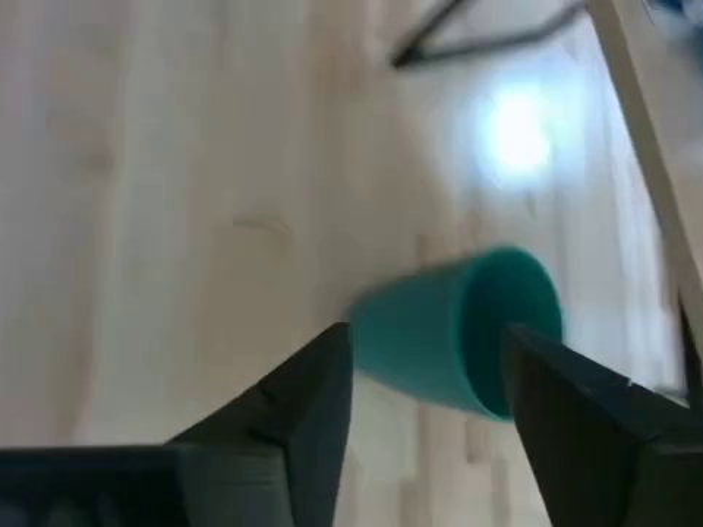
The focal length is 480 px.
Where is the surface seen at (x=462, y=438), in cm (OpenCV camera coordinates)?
(7.4, 11.7, 31.2)

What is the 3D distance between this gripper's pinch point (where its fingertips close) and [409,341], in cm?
10.8

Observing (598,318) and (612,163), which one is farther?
(612,163)

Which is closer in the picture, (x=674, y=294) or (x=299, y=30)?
(x=299, y=30)

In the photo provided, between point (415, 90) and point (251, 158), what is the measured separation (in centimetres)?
14.0

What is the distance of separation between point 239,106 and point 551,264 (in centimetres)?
27.9

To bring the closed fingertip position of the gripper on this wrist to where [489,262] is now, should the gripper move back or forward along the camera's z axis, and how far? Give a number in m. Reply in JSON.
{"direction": "forward", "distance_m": 0.108}

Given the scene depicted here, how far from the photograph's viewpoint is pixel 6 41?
207 mm

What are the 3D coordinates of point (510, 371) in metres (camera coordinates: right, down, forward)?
(0.034, 0.023, 0.099)

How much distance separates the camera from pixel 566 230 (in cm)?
41.2

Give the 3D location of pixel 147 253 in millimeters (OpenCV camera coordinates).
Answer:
(-92, -4, 225)

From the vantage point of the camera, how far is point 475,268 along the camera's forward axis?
20.1cm

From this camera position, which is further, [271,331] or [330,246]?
[330,246]

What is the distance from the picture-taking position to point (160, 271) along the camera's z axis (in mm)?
227

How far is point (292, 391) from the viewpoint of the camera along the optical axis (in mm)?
71

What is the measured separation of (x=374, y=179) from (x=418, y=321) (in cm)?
12.2

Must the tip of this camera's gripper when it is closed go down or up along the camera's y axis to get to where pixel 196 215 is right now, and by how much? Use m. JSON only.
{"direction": "up", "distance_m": 0.041}

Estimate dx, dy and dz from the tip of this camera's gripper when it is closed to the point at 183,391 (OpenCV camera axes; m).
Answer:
(-0.097, 0.041, 0.117)

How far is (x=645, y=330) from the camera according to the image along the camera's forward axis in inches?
18.46

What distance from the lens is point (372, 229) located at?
0.296 meters

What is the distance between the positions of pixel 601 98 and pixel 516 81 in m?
0.147

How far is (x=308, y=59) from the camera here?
28.6cm

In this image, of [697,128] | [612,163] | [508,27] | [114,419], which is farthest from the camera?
[612,163]

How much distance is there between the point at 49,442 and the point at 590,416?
0.677 ft

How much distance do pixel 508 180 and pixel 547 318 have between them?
18.0 centimetres

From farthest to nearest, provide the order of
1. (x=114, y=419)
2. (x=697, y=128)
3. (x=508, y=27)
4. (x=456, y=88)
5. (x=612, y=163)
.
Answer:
(x=612, y=163), (x=508, y=27), (x=456, y=88), (x=697, y=128), (x=114, y=419)

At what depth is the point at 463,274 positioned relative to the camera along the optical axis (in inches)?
7.72
